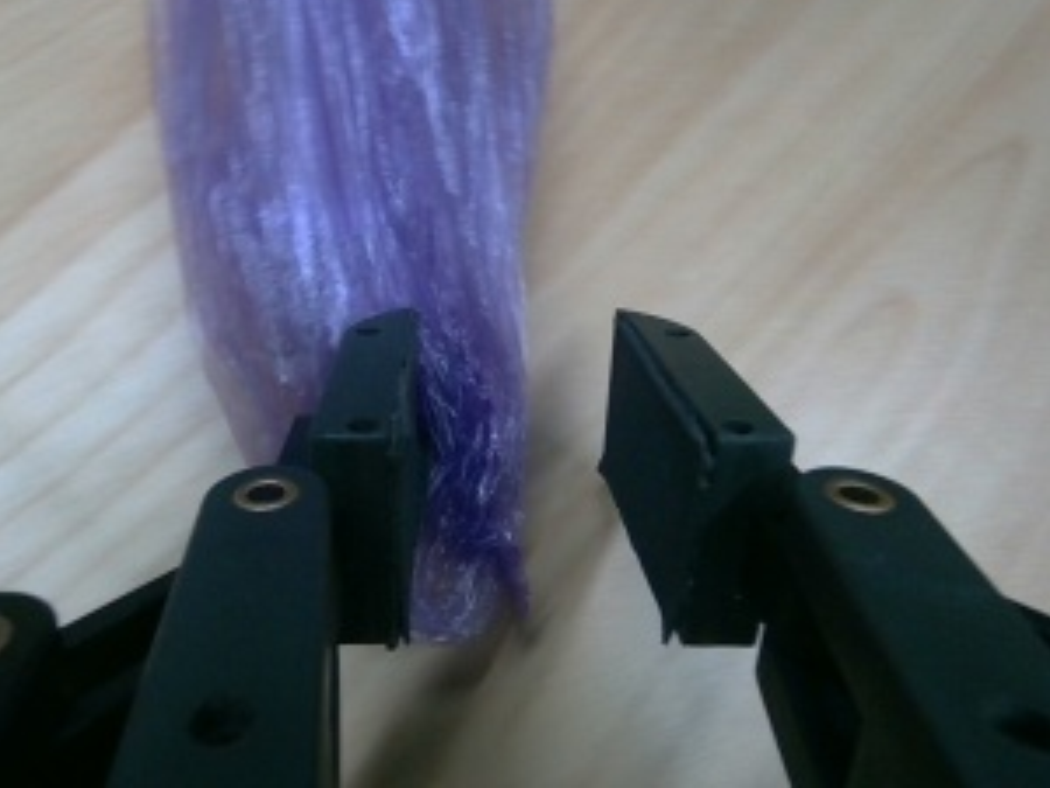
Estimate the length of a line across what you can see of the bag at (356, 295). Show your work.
Physical size ≈ 4.7 cm
Edges: (190, 295), (523, 295)
Size in the image = 523 − 190 = 333 px
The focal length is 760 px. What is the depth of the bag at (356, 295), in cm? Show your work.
Distance from the camera = focal length × physical size / size in the image = 760 × 4.7 / 333 = 10.7 cm
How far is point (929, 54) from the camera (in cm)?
15.5
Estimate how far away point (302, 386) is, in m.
0.099
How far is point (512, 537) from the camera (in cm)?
9.6
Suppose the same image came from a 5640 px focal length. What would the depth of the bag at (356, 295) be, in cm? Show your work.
Distance from the camera = focal length × physical size / size in the image = 5640 × 4.7 / 333 = 79.6 cm
